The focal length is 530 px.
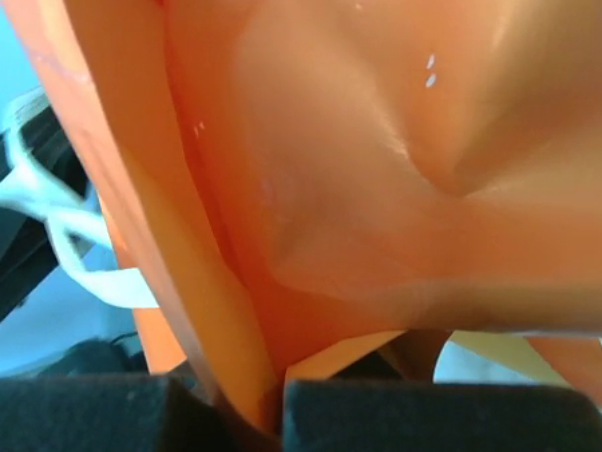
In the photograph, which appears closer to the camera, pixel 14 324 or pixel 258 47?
pixel 258 47

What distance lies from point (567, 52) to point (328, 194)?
3.9 centimetres

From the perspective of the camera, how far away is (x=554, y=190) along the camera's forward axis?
0.072m

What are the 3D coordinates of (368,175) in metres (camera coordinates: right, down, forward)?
(0.010, -0.008, 0.080)

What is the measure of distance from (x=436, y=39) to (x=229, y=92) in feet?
0.111

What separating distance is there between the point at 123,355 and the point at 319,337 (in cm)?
46.2

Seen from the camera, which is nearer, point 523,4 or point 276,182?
point 523,4

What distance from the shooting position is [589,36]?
64mm

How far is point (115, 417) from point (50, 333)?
2.780ft

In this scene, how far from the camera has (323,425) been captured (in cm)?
3.2

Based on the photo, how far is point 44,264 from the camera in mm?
250

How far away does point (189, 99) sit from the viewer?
3.39 inches

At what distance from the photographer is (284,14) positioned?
0.260ft

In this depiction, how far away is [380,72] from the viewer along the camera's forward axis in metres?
0.076

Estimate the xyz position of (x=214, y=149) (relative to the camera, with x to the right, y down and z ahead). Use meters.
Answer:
(-0.014, -0.013, 0.086)

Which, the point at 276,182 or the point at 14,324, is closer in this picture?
the point at 276,182

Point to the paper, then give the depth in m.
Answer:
[423, 91], 0.073 m

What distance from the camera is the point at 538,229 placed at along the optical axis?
0.074 meters
